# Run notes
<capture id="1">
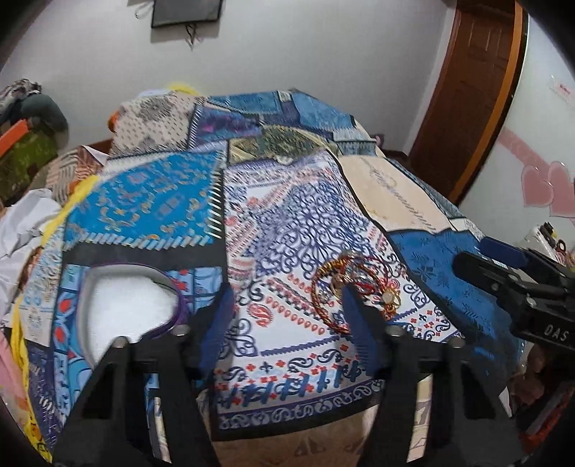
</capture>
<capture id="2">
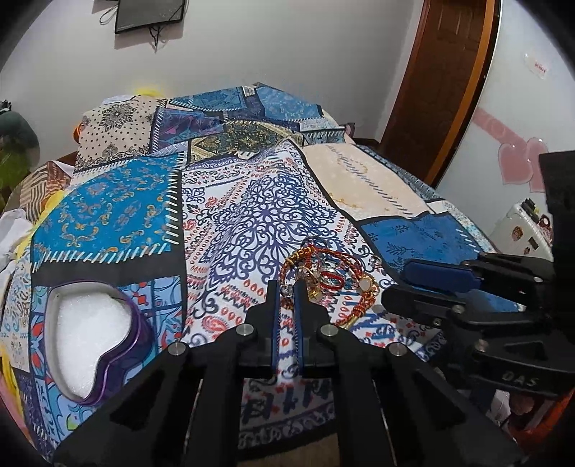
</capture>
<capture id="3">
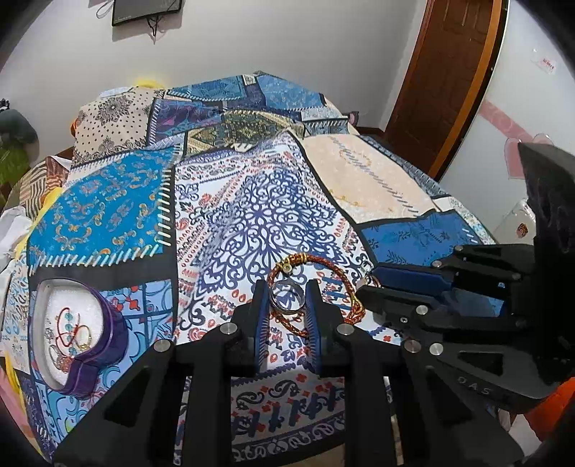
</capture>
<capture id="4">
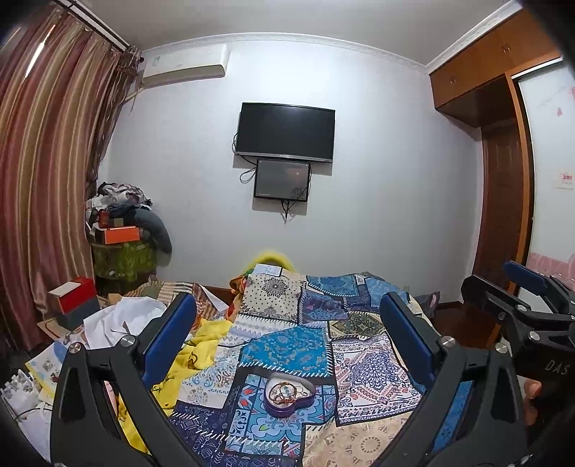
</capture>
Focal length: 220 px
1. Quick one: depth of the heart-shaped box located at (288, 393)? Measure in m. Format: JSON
{"answer_m": 0.34}
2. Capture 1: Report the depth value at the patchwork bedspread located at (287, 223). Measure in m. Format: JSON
{"answer_m": 0.19}
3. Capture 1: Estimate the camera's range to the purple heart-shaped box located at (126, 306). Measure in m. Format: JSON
{"answer_m": 0.13}
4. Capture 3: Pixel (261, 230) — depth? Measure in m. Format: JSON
{"answer_m": 0.16}
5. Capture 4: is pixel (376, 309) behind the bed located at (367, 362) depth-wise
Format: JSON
{"answer": true}
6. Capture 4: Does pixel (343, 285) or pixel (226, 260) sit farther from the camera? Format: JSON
{"answer": "pixel (226, 260)"}
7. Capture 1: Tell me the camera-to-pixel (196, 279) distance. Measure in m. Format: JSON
{"answer_m": 0.19}
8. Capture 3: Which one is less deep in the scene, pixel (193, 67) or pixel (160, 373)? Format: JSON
{"answer": "pixel (160, 373)"}
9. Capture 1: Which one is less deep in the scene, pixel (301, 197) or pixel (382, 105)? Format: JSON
{"answer": "pixel (301, 197)"}
